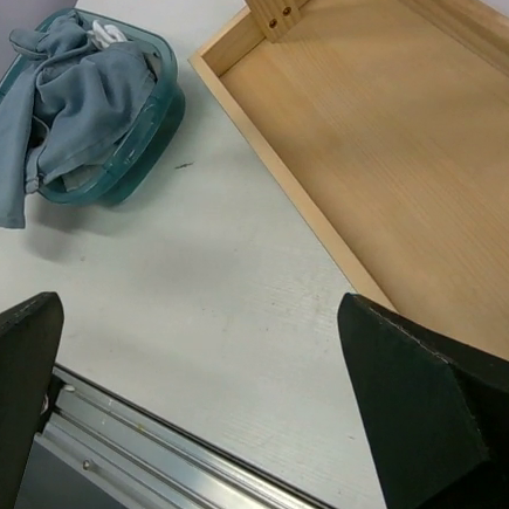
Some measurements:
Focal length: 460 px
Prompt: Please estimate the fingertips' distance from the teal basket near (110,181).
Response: About 0.420 m

